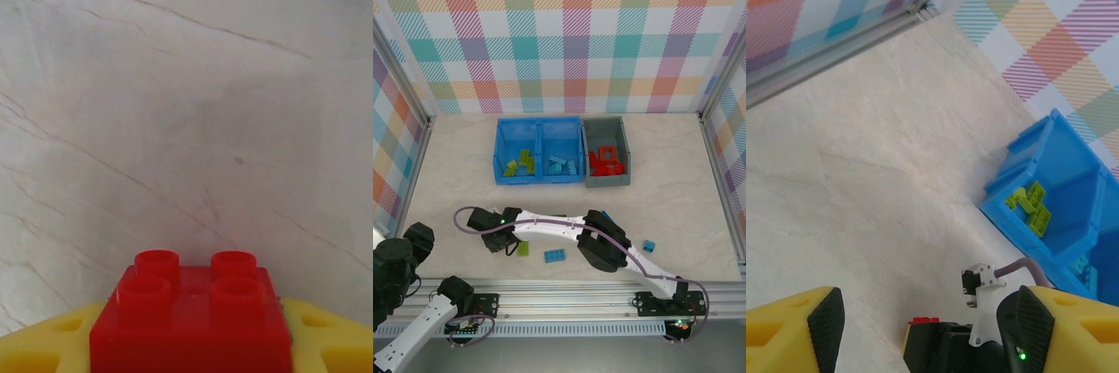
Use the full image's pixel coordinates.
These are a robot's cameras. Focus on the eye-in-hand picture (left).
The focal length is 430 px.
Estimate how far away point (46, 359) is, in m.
0.070
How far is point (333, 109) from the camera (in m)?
0.092
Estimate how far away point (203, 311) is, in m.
0.073
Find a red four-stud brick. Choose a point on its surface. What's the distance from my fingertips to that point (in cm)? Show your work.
Where the fingertips would meet: pixel (189, 325), depth ≈ 9.3 cm
Red four-stud brick: pixel (190, 337), depth ≈ 6.5 cm
Forward = object depth - fingertip depth = 6.5 - 9.3 = -2.8 cm
Right of the fingertips ≈ 0.0 cm
Down from the fingertips ≈ -0.9 cm
Distance = √(forward² + right² + down²) = √((-2.8)² + 0.0² + (-0.9)²) = 2.9 cm
